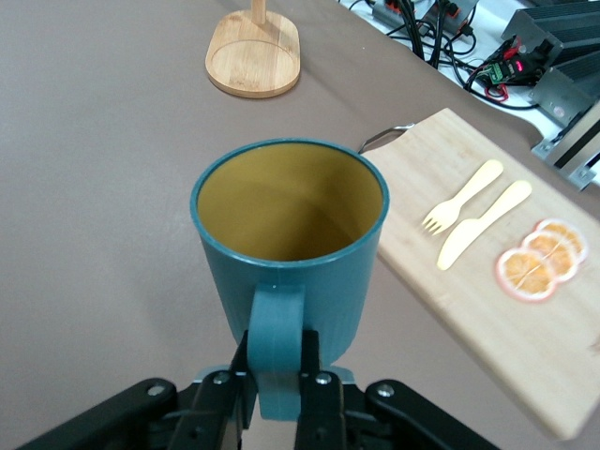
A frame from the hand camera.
What's the camera depth reading for the point at x=35, y=117? [cm]
=> 44.3
which one closer to camera, the point at x=51, y=173 or the cup at x=292, y=244?
=> cup at x=292, y=244
Could you estimate how far the point at x=3, y=274 is from the camera? [cm]
=> 33.5
I want the one farther from the camera, the point at x=112, y=289 or the point at x=37, y=103.
=> point at x=37, y=103
how far away is the point at x=89, y=161 from the camera in this shot
[cm]
=> 41.5
